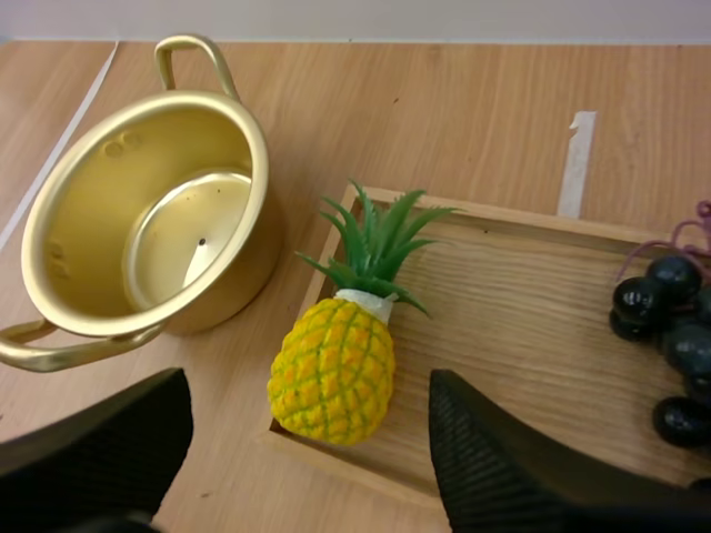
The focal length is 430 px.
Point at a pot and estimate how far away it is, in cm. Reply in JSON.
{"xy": [151, 238], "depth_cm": 32.2}
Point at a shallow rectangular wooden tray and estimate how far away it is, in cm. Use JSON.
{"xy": [514, 285], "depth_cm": 23.4}
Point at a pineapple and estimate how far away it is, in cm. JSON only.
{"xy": [329, 389], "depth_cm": 18.3}
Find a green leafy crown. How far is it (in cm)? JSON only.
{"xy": [379, 243], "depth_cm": 20.8}
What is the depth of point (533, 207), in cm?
25.8
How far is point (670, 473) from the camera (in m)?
0.185
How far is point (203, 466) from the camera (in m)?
0.253
